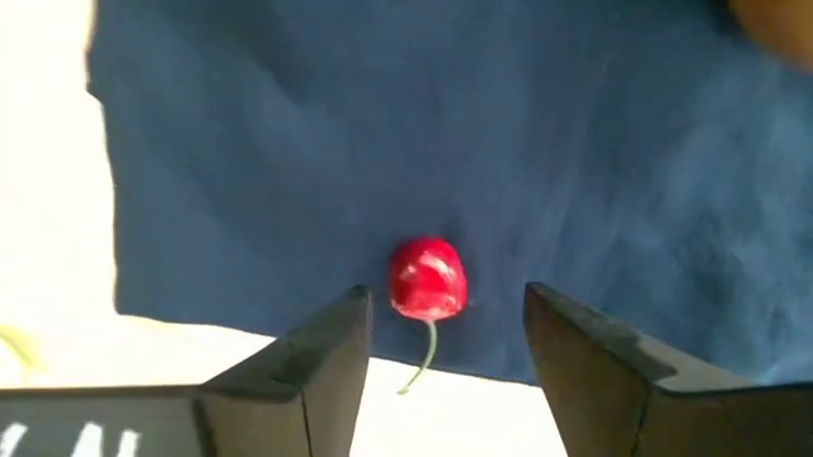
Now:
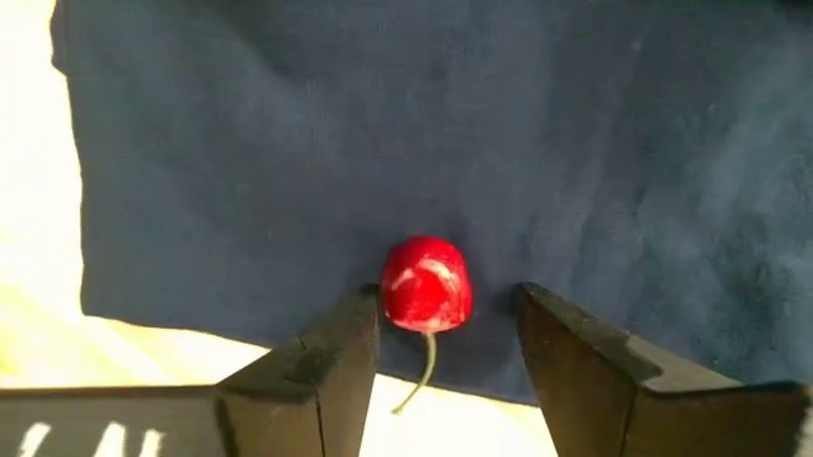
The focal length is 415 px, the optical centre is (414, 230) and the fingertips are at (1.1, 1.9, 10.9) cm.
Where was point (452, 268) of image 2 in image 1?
[449, 263]
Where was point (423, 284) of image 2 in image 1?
[424, 279]
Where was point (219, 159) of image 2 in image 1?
[235, 168]
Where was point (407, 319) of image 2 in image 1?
[410, 309]
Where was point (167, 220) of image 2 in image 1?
[191, 225]
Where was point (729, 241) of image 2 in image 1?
[688, 234]
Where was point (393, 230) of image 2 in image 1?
[394, 230]
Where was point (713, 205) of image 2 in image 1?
[674, 202]
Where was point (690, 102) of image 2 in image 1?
[652, 113]
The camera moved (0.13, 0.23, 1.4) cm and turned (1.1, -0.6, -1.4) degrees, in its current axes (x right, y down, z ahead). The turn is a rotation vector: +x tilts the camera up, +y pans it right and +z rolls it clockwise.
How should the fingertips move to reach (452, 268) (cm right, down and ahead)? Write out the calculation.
In image 1: (449, 263)
Lens distortion: small
With the camera's turn undone = (449, 263) rotated by (-1.1, 0.6, 1.4) degrees = (453, 272)
Shift in y = 272 - 268 = 4 px, too small to triangulate
Estimated depth ≈ 10.1 cm
Right of the camera = (x - centre x) · depth / focal length = (452 - 414) · 10.1 / 415 = 0.9 cm
Down from the camera = (y - centre y) · depth / focal length = (268 - 230) · 10.1 / 415 = 0.9 cm
Offset = (right, down, depth) - fingertips = (0.9, 0.9, 10.1) - (1.1, 1.9, 10.9) = (-0.2, -1.0, -0.8) cm
Between the fingers? maybe
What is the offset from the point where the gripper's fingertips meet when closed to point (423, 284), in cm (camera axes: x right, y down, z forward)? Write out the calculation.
In image 1: (424, 279)
Lens distortion: small
With the camera's turn undone = (424, 279) rotated by (-1.1, 0.6, 1.4) degrees = (427, 287)
Shift in x = 427 - 423 = 4 px, too small to triangulate
Estimated depth ≈ 9.8 cm
Right of the camera = (x - centre x) · depth / focal length = (423 - 414) · 9.8 / 415 = 0.2 cm
Down from the camera = (y - centre y) · depth / focal length = (284 - 230) · 9.8 / 415 = 1.3 cm
Offset = (right, down, depth) - fingertips = (0.2, 1.3, 9.8) - (1.1, 1.9, 10.9) = (-0.9, -0.6, -1.1) cm
Between the fingers? yes
